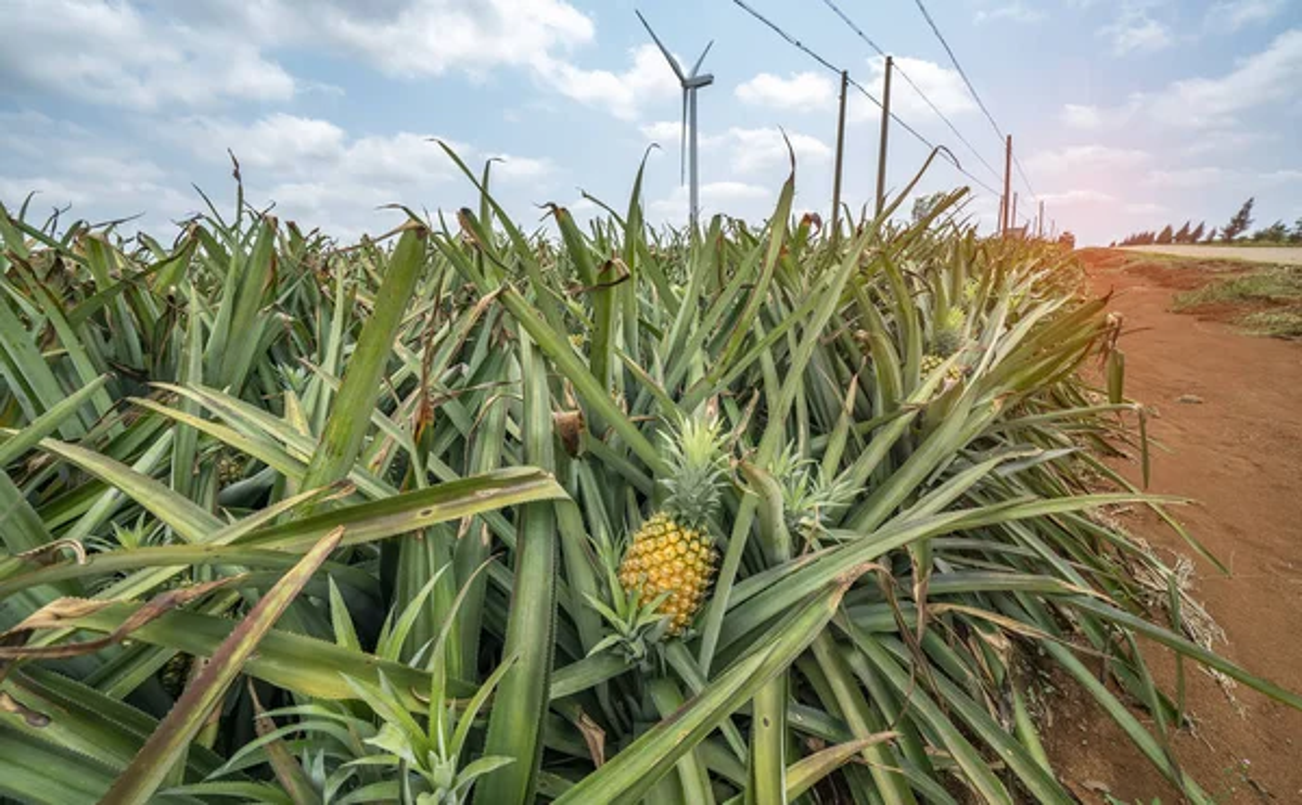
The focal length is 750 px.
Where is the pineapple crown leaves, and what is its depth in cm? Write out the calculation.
Location: (693, 471)
Endpoints: (691, 526), (695, 417)
Size in pixels = √((695 − 691)² + (526 − 417)²) = 109 px
True size ≈ 13.4 cm
Depth = focal length × true size ÷ size in pixels = 750 × 13.4 ÷ 109 = 92.2 cm
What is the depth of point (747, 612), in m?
0.89
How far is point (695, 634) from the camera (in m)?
0.87
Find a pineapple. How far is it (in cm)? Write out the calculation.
Location: (680, 532)
Endpoints: (667, 634), (704, 424)
Size in pixels = √((704 − 667)² + (634 − 424)²) = 213 px
True size ≈ 25.1 cm
Depth = focal length × true size ÷ size in pixels = 750 × 25.1 ÷ 213 = 88.4 cm
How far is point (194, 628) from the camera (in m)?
0.64
